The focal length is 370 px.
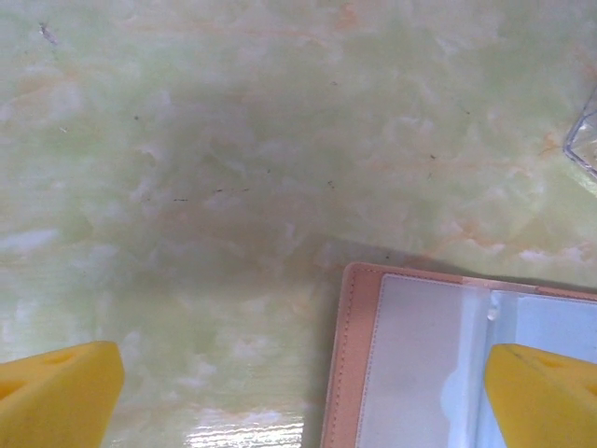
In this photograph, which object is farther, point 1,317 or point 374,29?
point 374,29

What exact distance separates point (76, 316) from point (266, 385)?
8.4 cm

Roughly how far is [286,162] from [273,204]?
0.020m

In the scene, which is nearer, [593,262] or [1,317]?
[1,317]

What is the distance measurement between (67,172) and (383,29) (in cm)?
15.9

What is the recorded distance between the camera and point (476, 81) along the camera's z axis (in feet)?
0.604

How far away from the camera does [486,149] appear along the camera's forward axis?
0.183m

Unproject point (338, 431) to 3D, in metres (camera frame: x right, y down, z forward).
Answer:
(0.017, 0.092, 0.160)

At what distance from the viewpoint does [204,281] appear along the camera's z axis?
0.159m

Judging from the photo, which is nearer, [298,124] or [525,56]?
[298,124]

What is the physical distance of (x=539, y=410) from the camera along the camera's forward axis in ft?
0.235

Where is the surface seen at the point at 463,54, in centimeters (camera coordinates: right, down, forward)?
(8.3, -8.6, 18.4)

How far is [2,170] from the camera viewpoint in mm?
149

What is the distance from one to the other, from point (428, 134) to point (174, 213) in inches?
4.92

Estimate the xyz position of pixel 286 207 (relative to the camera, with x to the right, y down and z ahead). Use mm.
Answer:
(-5, -7, 166)

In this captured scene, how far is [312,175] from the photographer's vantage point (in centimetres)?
16.9

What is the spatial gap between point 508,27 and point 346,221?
5.31 inches

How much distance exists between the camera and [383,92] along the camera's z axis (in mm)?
176

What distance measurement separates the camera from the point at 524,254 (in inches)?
7.19

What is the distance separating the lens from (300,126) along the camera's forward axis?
0.169m

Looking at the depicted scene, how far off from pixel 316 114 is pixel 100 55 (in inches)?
3.86
